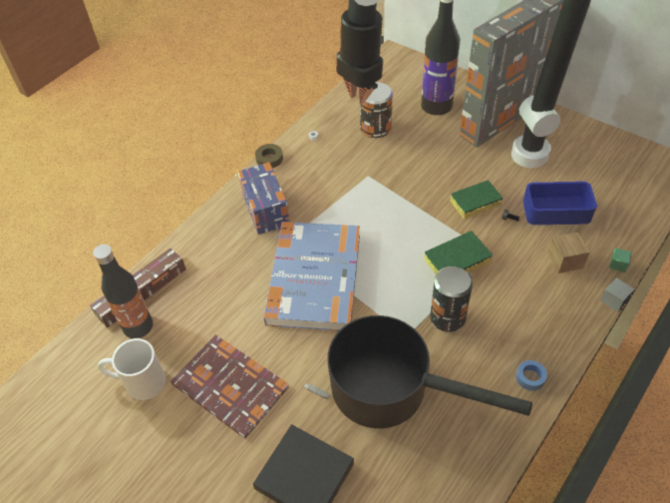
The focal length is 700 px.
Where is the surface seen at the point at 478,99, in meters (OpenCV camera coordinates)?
(0.305, -0.325, 1.516)

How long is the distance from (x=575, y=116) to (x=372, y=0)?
2.421 feet

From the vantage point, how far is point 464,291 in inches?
47.83

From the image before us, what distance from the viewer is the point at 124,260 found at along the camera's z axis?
243.5 centimetres

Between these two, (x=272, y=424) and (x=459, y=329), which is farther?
(x=459, y=329)

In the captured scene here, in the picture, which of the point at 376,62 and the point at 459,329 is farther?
the point at 459,329

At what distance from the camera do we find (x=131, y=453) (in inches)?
46.54

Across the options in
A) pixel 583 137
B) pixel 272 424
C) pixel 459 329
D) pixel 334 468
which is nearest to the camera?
pixel 334 468

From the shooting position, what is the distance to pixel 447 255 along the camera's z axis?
1.39m

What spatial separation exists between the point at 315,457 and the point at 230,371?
0.23m

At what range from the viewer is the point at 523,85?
61.99 inches

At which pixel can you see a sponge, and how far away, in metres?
(459,253), 1.388 metres

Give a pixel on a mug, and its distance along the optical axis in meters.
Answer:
[135, 362], 1.267 meters

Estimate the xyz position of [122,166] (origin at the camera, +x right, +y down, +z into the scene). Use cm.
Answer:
(-83.9, -33.6, 273.2)

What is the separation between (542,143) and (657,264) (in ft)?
1.81

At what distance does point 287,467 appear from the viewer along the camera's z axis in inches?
44.57

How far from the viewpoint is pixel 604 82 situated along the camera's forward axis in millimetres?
1574

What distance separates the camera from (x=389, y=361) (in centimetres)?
127.1

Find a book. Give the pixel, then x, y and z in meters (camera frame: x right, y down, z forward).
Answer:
[230,385], at (-0.186, 0.239, 1.243)

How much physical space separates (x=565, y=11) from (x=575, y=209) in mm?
380
